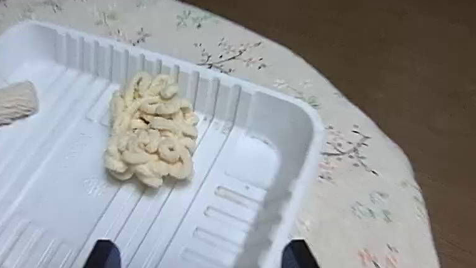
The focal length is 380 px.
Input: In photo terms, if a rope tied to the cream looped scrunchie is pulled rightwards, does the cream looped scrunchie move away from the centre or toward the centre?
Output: Toward the centre.
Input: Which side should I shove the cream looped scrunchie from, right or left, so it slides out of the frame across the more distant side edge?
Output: Left.
